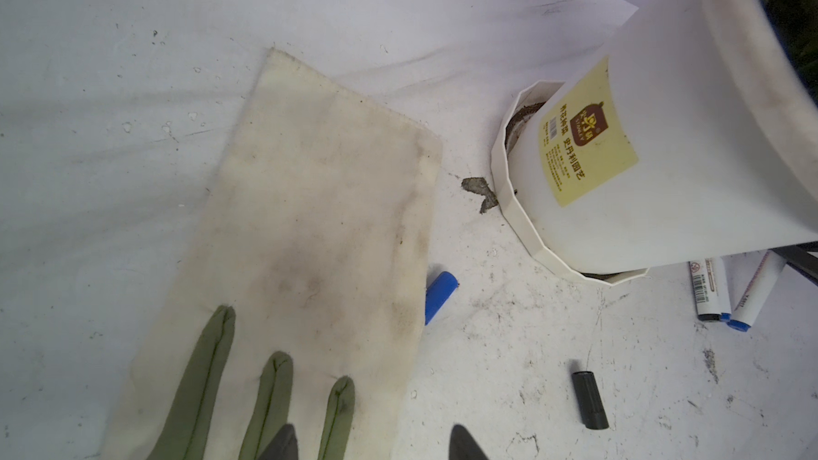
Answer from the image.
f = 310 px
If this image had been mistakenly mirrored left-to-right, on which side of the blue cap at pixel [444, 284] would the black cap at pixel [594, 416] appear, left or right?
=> left
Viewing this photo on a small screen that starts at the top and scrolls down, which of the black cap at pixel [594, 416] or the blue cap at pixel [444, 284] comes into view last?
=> the black cap
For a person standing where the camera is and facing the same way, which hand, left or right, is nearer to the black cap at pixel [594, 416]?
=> right
